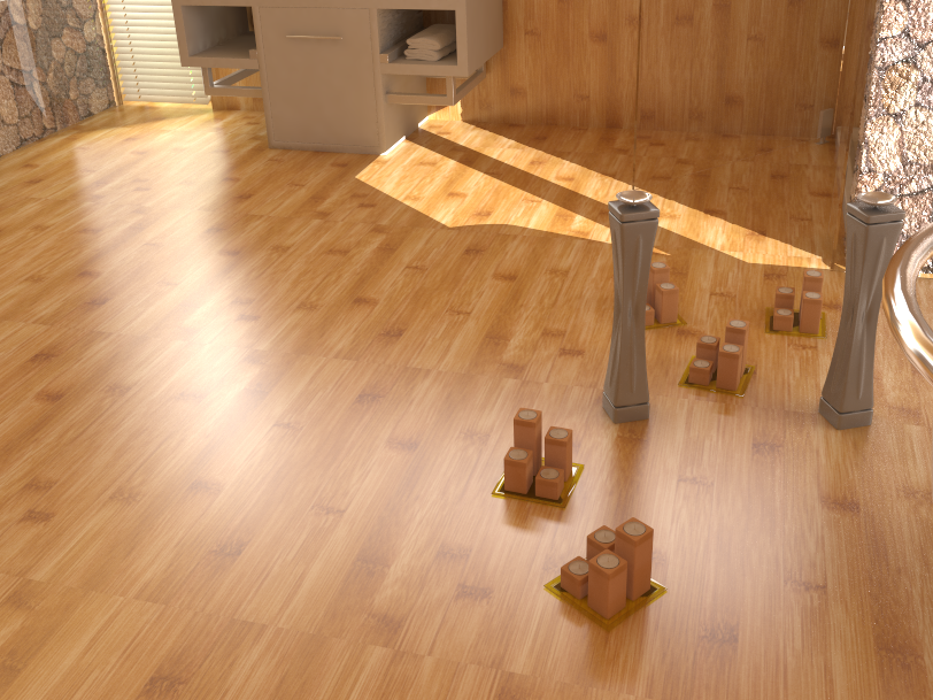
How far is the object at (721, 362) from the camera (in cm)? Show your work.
Edge pixels: (738, 319), (738, 395)
True size ~ 16.6 cm
Size in pixels = 395 - 319 = 76 px
Focal length ~ 1020 px
Depth = focal length * true size / size in pixels = 1020 * 16.6 / 76 = 222.8 cm
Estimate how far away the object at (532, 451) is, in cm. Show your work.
Edge pixels: (540, 411), (516, 497)
True size ~ 16.8 cm
Size in pixels = sqrt((540 - 516)**2 + (497 - 411)**2) = 89 px
Depth = focal length * true size / size in pixels = 1020 * 16.8 / 89 = 192.5 cm
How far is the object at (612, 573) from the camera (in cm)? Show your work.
Edge pixels: (651, 527), (579, 610)
True size ~ 17.5 cm
Size in pixels = sqrt((651 - 579)**2 + (610 - 527)**2) = 110 px
Depth = focal length * true size / size in pixels = 1020 * 17.5 / 110 = 162.3 cm
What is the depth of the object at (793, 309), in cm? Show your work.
Edge pixels: (810, 268), (810, 336)
True size ~ 16.2 cm
Size in pixels = 336 - 268 = 68 px
Depth = focal length * true size / size in pixels = 1020 * 16.2 / 68 = 243.0 cm
